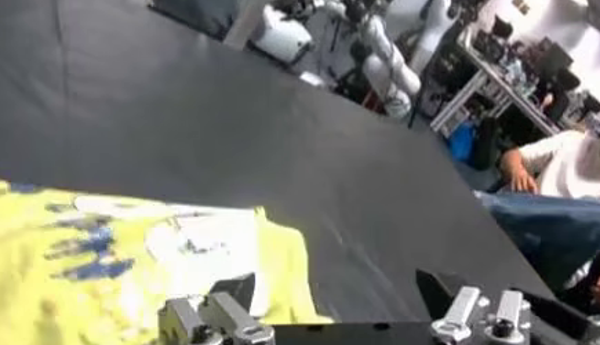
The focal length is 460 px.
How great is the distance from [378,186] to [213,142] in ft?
0.776

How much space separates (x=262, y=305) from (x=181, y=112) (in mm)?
228

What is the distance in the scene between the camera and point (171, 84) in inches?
17.69

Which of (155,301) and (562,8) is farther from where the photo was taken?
(562,8)

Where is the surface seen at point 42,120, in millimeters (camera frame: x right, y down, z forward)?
(-177, -35, 317)

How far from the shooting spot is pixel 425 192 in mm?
653

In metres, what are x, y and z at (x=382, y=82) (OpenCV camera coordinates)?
(0.396, -0.429, 2.144)

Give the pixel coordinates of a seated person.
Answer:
[584,196]

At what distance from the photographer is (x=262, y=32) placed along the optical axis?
2858 millimetres

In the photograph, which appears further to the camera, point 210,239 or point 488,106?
point 488,106

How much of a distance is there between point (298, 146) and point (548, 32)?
5.713 m

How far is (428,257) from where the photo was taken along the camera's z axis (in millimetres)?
514

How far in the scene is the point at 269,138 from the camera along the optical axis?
491mm

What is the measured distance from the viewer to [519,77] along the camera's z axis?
4.081 meters

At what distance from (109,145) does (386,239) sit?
29.1 cm

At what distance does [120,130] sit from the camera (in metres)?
0.359

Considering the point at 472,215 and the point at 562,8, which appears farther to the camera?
the point at 562,8

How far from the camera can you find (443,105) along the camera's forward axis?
14.586 feet
